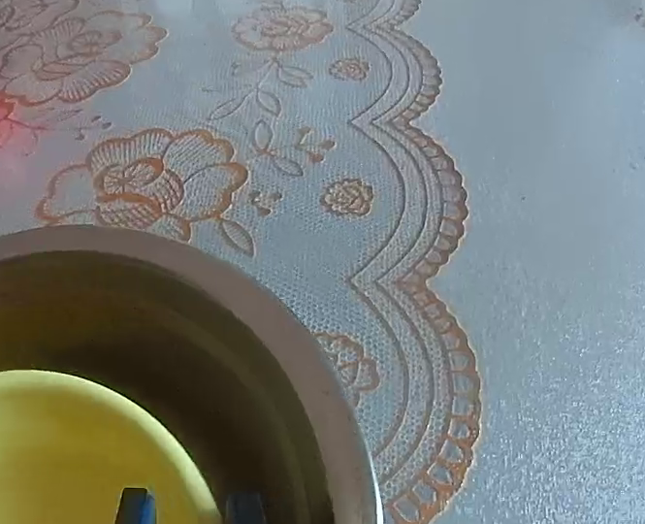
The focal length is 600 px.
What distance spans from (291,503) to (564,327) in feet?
0.408

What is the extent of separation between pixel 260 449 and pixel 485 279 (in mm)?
113

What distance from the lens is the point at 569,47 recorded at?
0.318m

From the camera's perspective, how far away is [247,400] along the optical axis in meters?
0.145

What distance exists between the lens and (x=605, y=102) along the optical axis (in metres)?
0.285

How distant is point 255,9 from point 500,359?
26.2 cm

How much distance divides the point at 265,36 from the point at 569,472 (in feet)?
0.883

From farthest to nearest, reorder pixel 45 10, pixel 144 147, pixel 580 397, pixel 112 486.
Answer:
pixel 45 10 > pixel 144 147 > pixel 580 397 > pixel 112 486

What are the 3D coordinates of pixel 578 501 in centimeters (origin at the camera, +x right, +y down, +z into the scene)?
(8.3, 6.9, 16.3)

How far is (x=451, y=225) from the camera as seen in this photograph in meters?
0.231

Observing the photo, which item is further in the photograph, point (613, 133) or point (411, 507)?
point (613, 133)

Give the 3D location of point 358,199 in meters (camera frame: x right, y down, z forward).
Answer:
(0.015, -0.025, 0.240)

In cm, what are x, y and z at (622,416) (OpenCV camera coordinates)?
(10.4, 4.7, 18.0)

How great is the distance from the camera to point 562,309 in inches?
8.15

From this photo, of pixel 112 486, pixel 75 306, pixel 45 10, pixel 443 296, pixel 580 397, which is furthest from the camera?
pixel 45 10

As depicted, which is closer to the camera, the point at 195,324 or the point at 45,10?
the point at 195,324

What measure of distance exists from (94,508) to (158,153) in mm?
173

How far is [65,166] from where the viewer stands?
0.862ft

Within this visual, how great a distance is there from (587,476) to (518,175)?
13.1 centimetres

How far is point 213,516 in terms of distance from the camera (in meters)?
0.120

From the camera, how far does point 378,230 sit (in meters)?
0.230

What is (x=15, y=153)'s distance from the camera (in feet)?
0.896

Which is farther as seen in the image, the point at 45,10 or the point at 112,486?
the point at 45,10
